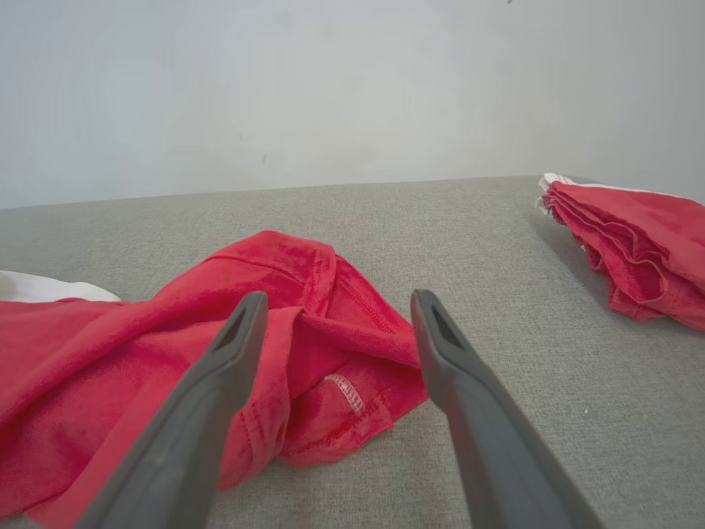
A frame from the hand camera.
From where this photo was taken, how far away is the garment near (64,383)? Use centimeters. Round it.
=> It's roughly 15 cm from the lens.
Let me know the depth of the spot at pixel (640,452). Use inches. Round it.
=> Looks like 6 in.
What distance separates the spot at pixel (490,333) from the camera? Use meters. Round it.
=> 0.22 m from the camera.
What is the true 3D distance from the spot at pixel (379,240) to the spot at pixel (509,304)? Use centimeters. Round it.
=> Straight line: 12 cm.
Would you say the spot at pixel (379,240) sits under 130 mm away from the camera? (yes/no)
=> No.
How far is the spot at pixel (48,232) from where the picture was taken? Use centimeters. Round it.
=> Roughly 37 cm.
